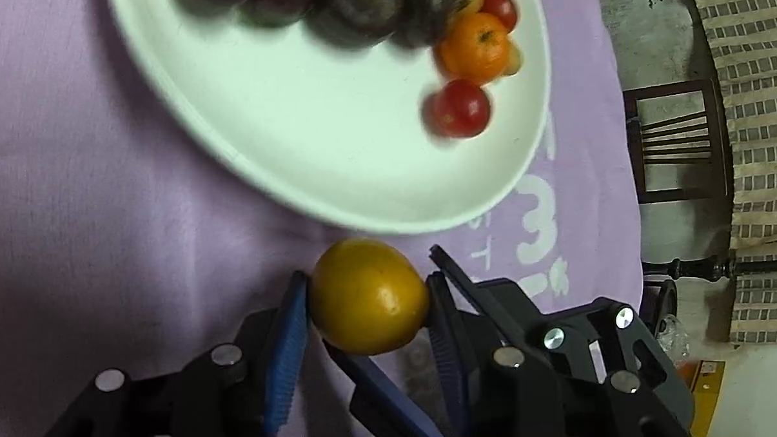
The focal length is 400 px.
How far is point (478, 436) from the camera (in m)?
0.072
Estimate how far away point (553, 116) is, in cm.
28.4
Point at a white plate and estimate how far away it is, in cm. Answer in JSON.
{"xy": [302, 132], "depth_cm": 15.1}
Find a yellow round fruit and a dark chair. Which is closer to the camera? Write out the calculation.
Yellow round fruit: at (367, 300), depth ≈ 11.0 cm
Dark chair: at (676, 139), depth ≈ 93.4 cm
Compare the depths: 11.0 < 93.4
Answer: yellow round fruit
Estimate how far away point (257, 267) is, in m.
0.143
